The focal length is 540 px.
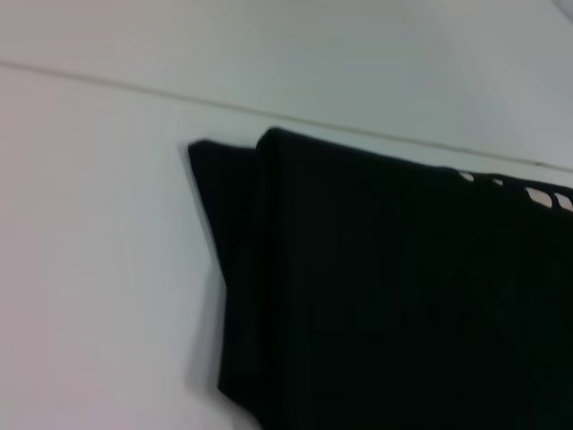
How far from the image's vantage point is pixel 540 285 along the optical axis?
352 millimetres

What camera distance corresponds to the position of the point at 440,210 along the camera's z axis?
0.343 m

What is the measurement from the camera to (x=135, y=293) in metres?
0.233

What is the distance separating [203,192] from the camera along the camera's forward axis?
282 mm

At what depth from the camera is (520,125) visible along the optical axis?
1.825ft

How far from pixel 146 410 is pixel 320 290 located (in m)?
0.092

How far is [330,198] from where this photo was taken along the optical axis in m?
0.292

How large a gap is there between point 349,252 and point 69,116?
15.9cm

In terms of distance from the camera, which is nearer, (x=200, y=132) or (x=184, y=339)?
(x=184, y=339)

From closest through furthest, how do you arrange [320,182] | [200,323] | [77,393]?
[77,393], [200,323], [320,182]

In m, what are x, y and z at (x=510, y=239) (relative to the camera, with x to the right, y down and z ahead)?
(0.153, 0.014, 0.365)

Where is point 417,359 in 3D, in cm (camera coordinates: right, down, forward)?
(6.5, 6.8, 26.1)

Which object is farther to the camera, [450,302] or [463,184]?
[463,184]

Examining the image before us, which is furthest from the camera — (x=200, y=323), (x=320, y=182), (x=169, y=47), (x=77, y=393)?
(x=169, y=47)

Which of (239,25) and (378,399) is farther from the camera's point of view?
(239,25)

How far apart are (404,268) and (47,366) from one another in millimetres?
181

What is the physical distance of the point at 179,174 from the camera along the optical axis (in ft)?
0.947

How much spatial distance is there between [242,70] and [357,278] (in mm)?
182

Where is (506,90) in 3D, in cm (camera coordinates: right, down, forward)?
(24.6, -14.0, 60.1)

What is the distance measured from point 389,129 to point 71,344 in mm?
296

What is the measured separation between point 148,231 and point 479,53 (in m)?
0.519

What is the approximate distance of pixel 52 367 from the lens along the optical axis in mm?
199

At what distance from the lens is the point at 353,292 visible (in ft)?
0.869
